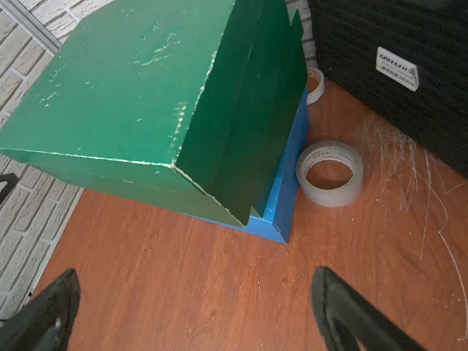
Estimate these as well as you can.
<question>Along the approach direction, how far is the black tool case at (444, 3) past the fingertips? Measure in centimetres.</question>
<answer>19.5 cm.</answer>
<question>the move, not forward, that aims the claw at the black tool case at (444, 3)? Measure in centimetres.</question>
<answer>Right by 23.0 cm, up by 10.4 cm.</answer>
<question>Identify whether the grey tape roll at (328, 149) is left or right of the gripper in the image.</question>
<answer>Right.</answer>
<question>What is the depth value of the grey tape roll at (328, 149)? Measure in centimetres.</question>
<answer>41.6 cm.</answer>
